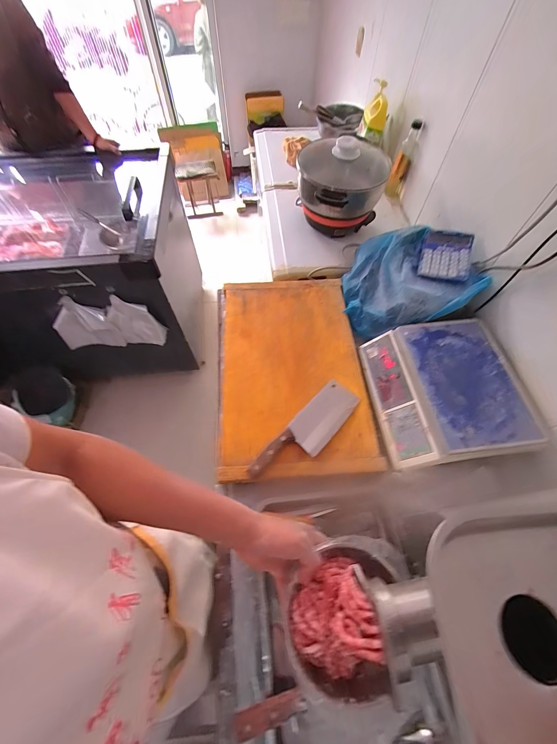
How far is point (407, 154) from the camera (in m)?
1.025
